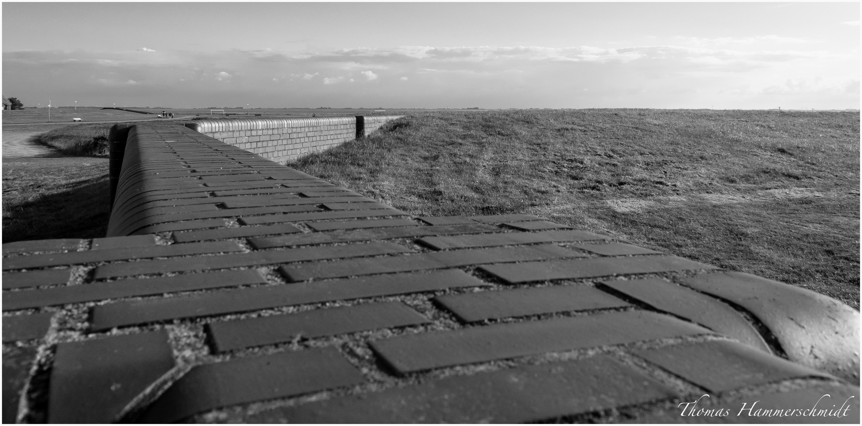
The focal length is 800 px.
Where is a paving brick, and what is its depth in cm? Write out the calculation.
Position in the image: (273, 298)
Opposite edges: (94, 318), (484, 284)
Size in pixels = √((484 - 94)² + (318 - 284)²) = 391 px
Real size ≈ 23.0 cm
Distance from the camera = focal length × real size / size in pixels = 800 × 23.0 / 391 = 47.1 cm
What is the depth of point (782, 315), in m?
0.47
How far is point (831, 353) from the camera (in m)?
0.47
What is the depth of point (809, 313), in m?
0.47
